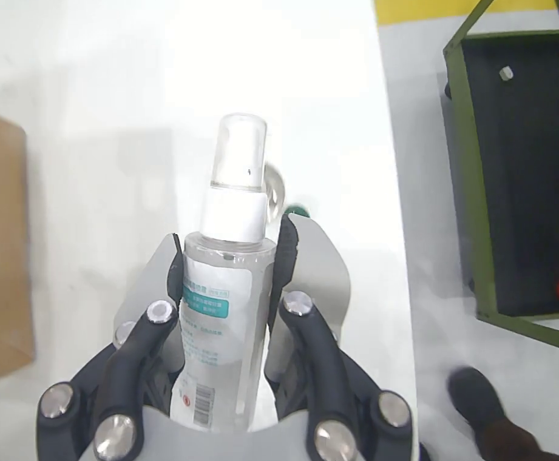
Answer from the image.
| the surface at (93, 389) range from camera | 6.5 cm |
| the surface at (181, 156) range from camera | 24.6 cm |
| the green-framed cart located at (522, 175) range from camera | 74.4 cm |
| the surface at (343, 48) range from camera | 24.6 cm |
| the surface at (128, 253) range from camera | 24.3 cm |
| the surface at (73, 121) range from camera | 25.0 cm |
